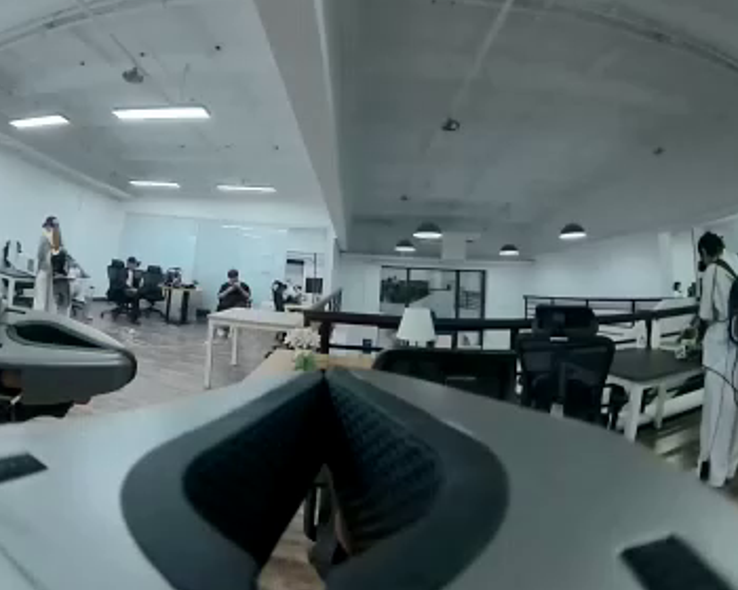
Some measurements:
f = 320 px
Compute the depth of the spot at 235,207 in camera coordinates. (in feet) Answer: ~17.8 ft
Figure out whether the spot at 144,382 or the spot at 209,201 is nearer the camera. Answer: the spot at 144,382
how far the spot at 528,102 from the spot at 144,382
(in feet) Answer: ~17.0 ft
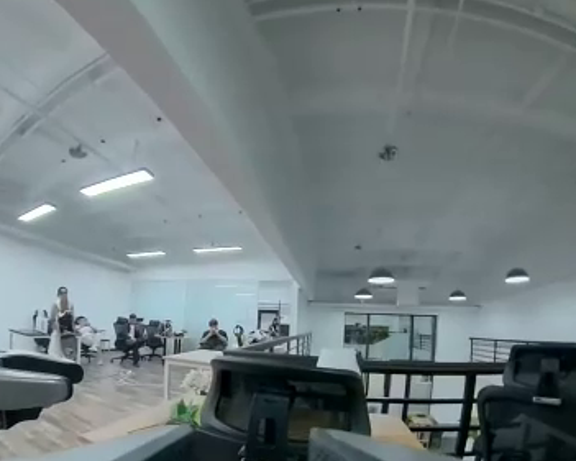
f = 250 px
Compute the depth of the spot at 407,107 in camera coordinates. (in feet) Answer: ~8.4 ft
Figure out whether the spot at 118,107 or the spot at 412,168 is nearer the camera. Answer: the spot at 118,107
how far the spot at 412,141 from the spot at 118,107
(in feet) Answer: ~11.2 ft
